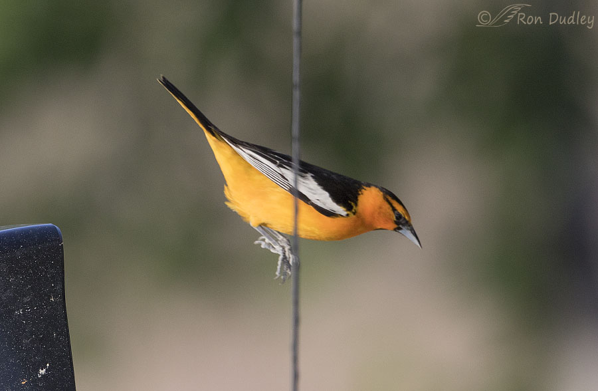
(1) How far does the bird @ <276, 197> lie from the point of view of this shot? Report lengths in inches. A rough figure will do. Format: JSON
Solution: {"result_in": 18}
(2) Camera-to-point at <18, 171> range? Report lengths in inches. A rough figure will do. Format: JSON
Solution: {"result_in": 19}
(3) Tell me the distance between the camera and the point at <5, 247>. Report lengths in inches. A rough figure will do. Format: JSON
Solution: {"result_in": 14}
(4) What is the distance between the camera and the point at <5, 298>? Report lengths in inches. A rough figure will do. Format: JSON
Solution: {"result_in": 14}
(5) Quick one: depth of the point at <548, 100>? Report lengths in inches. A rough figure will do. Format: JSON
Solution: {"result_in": 19}
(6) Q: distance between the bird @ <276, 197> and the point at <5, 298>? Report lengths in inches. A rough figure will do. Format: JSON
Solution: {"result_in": 6}
